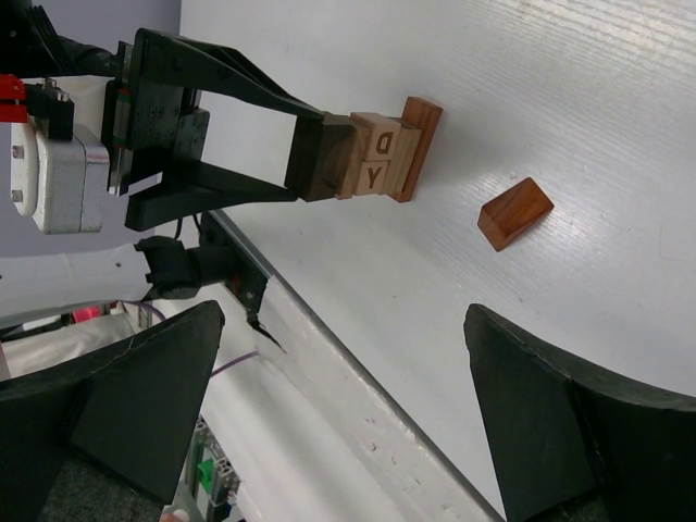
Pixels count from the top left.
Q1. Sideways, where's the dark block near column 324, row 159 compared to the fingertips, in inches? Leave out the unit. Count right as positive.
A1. -0.8

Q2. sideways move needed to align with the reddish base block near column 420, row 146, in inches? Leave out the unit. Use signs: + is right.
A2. 2.3

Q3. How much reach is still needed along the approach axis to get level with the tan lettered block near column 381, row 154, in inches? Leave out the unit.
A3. 7.9

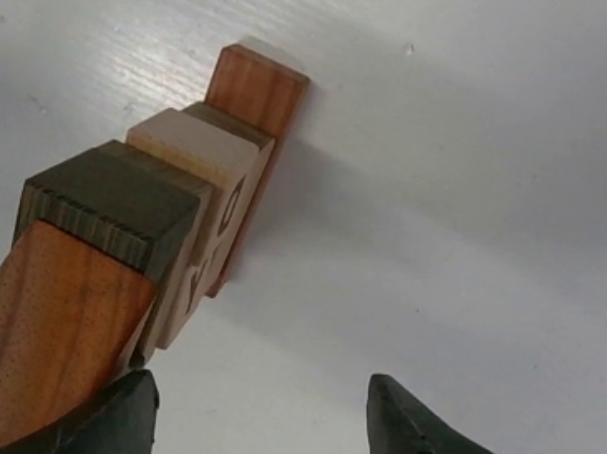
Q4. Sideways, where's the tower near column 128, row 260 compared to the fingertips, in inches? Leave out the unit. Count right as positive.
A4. -1.0

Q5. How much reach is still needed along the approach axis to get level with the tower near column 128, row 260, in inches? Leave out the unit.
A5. 0.4

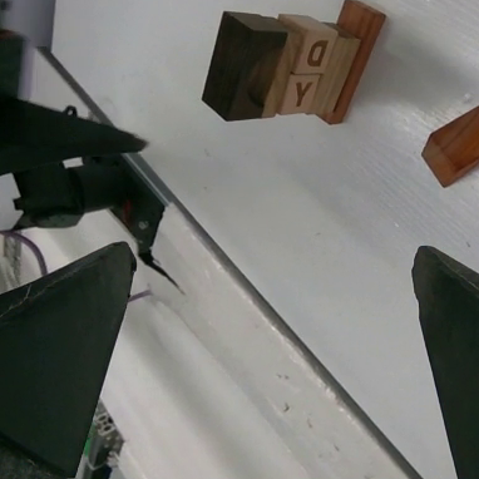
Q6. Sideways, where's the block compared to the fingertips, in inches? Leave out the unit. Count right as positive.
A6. 4.6

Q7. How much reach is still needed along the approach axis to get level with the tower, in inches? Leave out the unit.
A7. 7.3

